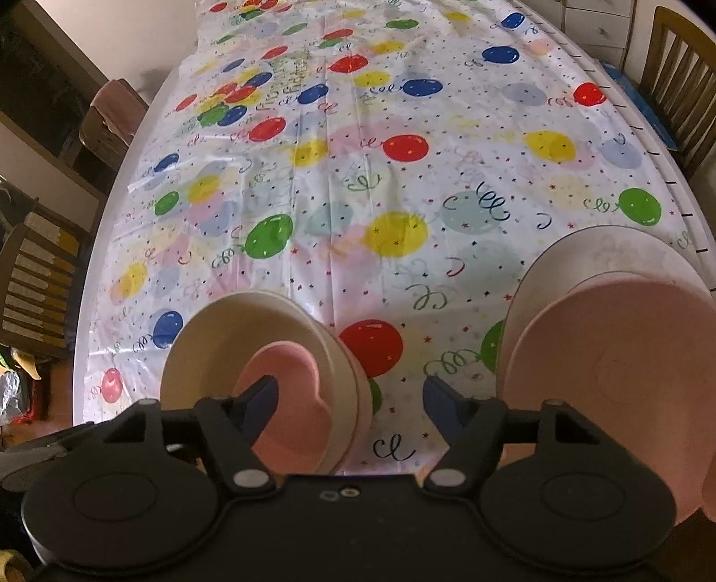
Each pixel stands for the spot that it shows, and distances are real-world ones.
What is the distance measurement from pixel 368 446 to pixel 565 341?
0.146m

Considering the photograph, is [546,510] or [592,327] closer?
[546,510]

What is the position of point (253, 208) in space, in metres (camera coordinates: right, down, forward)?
(-0.100, -0.098, 0.321)

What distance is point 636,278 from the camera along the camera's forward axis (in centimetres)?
15.5

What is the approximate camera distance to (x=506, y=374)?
0.539ft

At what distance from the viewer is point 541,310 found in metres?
0.185

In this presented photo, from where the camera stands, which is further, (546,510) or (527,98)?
(527,98)

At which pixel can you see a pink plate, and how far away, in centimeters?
[618,372], 16.5 centimeters

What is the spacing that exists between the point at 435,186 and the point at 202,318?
0.215 metres

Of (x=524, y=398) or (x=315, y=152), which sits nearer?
(x=524, y=398)

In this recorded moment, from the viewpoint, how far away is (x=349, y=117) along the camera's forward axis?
328 mm

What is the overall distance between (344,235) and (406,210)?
0.056 m

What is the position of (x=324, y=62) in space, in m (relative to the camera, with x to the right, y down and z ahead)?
(-0.038, -0.351, 0.389)

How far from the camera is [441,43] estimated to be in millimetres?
345

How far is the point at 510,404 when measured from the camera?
6.25 inches

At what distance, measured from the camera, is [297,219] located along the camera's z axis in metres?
0.298

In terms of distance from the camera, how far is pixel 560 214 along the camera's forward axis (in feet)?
0.753

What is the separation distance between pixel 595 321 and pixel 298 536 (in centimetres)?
20.4

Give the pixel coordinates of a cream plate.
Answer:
(613, 255)

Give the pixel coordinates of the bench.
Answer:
[37, 284]
